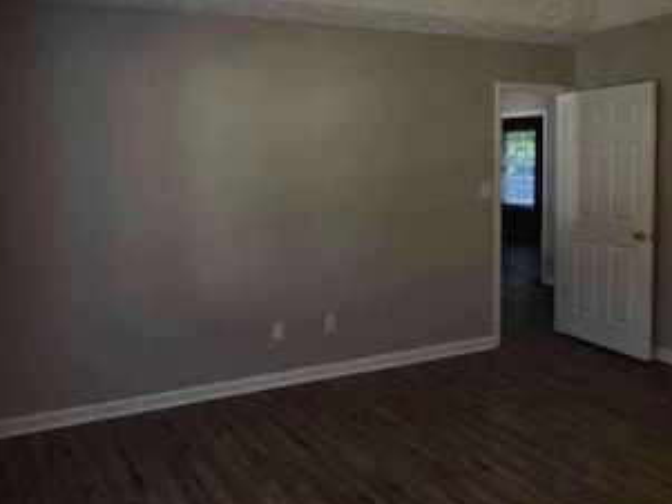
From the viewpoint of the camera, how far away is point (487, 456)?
3350 mm

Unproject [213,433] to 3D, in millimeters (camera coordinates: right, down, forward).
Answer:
(-723, 1005, 3330)

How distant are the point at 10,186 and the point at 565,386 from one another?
375cm

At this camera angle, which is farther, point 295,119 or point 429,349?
point 429,349

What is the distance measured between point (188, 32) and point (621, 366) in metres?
3.84

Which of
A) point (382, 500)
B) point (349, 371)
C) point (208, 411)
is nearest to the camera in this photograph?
point (382, 500)

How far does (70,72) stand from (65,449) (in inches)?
82.3

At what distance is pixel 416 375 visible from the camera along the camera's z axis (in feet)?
14.4

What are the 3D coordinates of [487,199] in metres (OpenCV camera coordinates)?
(1.11, -0.45, 4.84)

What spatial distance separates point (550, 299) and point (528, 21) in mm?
3258

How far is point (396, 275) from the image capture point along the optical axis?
4485 mm

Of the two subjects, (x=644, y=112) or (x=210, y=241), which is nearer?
(x=210, y=241)

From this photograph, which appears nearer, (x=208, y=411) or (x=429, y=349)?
(x=208, y=411)

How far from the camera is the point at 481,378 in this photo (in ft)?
14.5

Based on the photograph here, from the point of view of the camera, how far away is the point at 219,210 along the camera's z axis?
3642 mm

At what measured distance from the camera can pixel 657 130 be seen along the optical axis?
4.71 m

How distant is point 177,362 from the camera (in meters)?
3.63

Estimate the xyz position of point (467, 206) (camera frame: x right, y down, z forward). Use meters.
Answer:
(0.95, -0.39, 4.76)

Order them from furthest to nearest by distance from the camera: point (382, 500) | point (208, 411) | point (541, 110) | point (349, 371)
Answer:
point (541, 110) → point (349, 371) → point (208, 411) → point (382, 500)

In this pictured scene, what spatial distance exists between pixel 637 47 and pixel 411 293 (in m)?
2.52

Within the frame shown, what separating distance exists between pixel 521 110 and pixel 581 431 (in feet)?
18.8

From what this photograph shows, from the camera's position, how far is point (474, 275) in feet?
16.0

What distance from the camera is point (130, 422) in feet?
11.1
